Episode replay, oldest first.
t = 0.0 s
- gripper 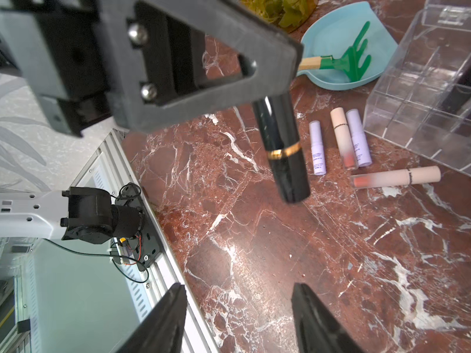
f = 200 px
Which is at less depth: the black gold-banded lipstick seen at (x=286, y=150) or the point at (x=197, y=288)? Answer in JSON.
{"result": "black gold-banded lipstick seen at (x=286, y=150)"}
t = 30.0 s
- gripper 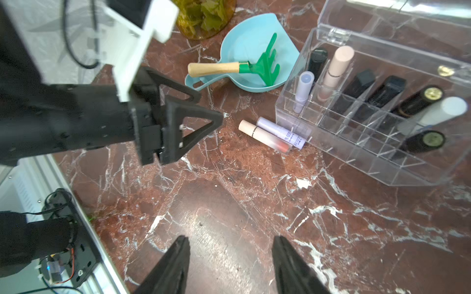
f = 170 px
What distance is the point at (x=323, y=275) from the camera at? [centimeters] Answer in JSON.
{"result_cm": 22.7}
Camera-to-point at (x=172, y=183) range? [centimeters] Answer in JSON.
{"result_cm": 31.7}
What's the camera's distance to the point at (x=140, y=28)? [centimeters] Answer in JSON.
{"result_cm": 13.2}
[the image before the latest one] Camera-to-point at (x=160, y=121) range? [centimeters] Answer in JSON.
{"result_cm": 9.6}
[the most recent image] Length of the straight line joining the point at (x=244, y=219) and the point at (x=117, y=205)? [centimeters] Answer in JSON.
{"result_cm": 26.6}
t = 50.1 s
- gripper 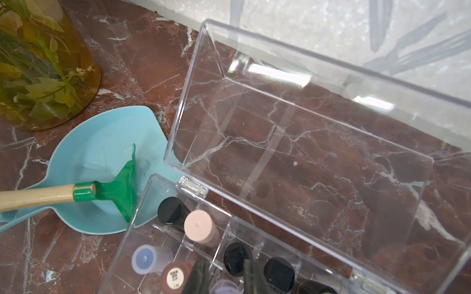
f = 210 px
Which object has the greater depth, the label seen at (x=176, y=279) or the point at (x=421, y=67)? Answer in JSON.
{"result": "point at (x=421, y=67)"}
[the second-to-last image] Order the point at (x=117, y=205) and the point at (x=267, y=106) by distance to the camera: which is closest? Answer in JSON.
{"result": "point at (x=267, y=106)"}
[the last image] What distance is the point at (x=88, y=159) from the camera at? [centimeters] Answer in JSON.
{"result_cm": 25.0}
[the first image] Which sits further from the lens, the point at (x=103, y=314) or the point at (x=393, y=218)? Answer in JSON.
{"result": "point at (x=103, y=314)"}
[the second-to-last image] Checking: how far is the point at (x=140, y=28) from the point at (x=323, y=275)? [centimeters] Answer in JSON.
{"result_cm": 33.4}
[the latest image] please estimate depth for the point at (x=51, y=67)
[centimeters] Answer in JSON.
{"result_cm": 24.4}
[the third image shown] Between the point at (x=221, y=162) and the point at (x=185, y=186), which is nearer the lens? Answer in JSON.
{"result": "point at (x=185, y=186)"}
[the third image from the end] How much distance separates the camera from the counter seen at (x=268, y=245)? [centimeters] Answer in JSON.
{"result_cm": 31.8}
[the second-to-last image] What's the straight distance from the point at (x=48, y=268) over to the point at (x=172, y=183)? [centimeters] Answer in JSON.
{"result_cm": 30.8}
